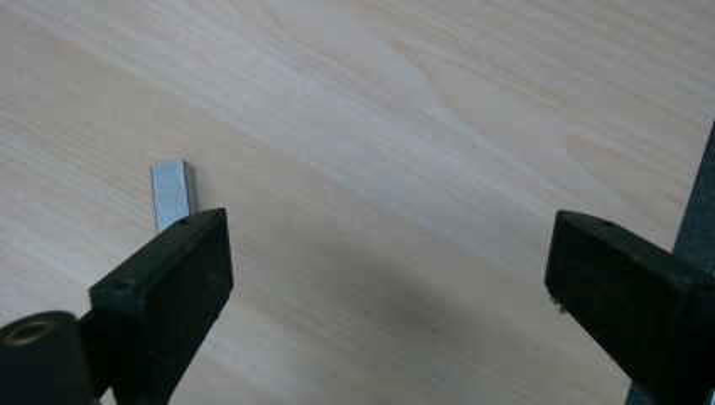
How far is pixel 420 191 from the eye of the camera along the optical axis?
15.1 cm

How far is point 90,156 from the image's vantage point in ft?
0.487

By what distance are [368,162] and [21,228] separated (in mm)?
138

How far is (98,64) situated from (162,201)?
0.244 ft

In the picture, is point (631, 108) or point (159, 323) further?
point (631, 108)

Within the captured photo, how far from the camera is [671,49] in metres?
0.171

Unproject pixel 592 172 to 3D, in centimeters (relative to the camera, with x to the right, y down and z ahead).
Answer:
(10.1, -1.2, 15.6)

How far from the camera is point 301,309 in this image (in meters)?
0.139

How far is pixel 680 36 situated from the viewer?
0.565 ft

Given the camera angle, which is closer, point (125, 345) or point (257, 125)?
point (125, 345)

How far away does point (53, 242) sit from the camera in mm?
141

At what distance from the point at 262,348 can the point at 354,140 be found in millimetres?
89

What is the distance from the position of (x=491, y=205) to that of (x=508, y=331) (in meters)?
0.050

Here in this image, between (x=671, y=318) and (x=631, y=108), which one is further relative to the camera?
(x=631, y=108)

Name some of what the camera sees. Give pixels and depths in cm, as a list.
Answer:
- staples [172,194]: 13.6 cm

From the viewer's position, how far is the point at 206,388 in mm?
132

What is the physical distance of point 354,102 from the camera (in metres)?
0.158

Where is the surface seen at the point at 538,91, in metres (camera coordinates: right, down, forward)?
(0.081, -0.049, 0.163)
